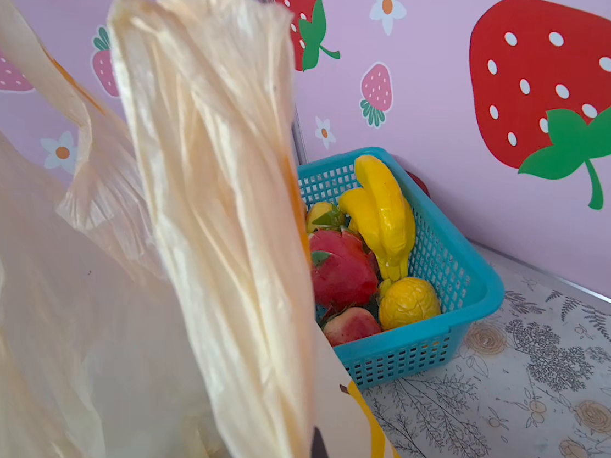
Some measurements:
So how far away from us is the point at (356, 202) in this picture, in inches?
Its depth is about 18.4 in.
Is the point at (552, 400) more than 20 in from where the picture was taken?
No
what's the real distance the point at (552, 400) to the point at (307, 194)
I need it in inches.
About 15.5 in.
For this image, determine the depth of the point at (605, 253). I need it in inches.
It's 16.1 in away.
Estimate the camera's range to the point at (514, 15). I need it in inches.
Roughly 15.2 in from the viewpoint.
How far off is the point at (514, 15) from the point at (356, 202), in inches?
My estimate is 9.6 in.
